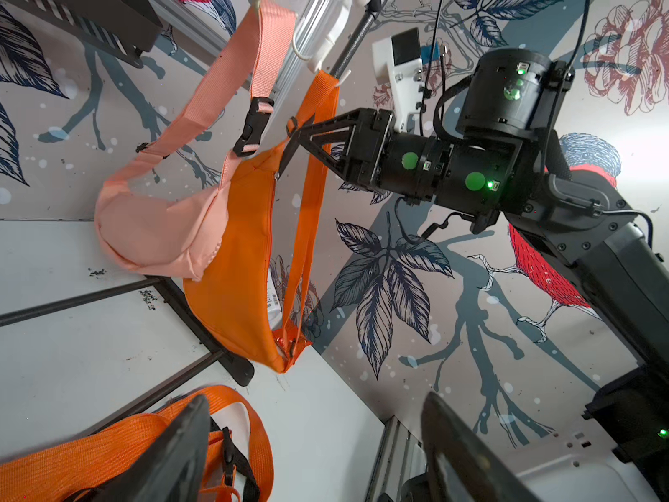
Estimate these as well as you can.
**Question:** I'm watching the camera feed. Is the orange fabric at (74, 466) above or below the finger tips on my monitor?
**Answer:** Below.

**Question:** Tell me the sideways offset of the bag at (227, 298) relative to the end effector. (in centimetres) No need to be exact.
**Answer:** Left: 12 centimetres.

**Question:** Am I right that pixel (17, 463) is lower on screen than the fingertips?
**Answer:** Yes.

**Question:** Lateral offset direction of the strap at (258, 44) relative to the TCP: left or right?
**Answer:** Left.

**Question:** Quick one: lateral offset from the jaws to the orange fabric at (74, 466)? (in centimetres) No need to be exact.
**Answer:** Left: 23 centimetres.

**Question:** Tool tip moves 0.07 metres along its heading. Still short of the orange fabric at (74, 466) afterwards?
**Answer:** Yes.

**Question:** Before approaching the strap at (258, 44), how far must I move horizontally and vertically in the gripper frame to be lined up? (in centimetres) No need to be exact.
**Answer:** Left: 5 centimetres, up: 13 centimetres.

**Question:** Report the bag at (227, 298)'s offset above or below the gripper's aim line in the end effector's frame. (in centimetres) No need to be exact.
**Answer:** Down: 16 centimetres.

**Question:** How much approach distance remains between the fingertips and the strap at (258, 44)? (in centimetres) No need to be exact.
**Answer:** 27 centimetres.

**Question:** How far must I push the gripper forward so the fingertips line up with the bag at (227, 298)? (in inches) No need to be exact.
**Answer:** 11 inches.

